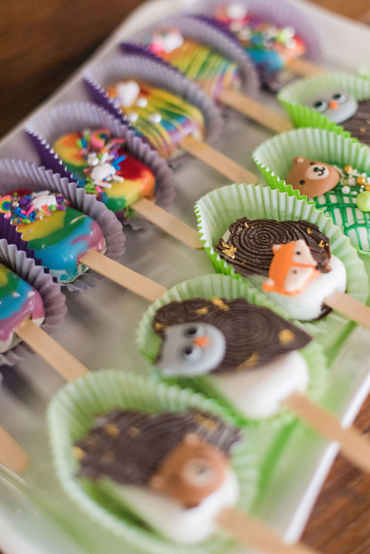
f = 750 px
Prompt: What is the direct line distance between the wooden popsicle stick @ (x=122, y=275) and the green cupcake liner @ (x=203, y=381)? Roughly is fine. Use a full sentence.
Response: In the real scene, the wooden popsicle stick @ (x=122, y=275) and the green cupcake liner @ (x=203, y=381) are separated by 9 cm, point to point.

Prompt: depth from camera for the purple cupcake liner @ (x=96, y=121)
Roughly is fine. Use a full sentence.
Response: The depth at the purple cupcake liner @ (x=96, y=121) is 50 cm.

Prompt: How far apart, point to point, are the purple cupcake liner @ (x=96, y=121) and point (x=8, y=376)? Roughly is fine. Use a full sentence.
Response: The real-world distance between the purple cupcake liner @ (x=96, y=121) and point (x=8, y=376) is approximately 19 cm.

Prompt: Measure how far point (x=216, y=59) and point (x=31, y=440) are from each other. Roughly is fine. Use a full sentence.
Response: Point (x=216, y=59) and point (x=31, y=440) sit about 30 cm from each other.

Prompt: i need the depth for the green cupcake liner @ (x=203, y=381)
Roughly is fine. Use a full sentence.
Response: The range from the camera to the green cupcake liner @ (x=203, y=381) is 38 cm.

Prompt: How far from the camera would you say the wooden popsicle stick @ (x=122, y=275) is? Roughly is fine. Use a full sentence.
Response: The wooden popsicle stick @ (x=122, y=275) has a depth from the camera of 43 cm.

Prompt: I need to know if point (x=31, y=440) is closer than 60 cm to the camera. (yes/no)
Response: yes

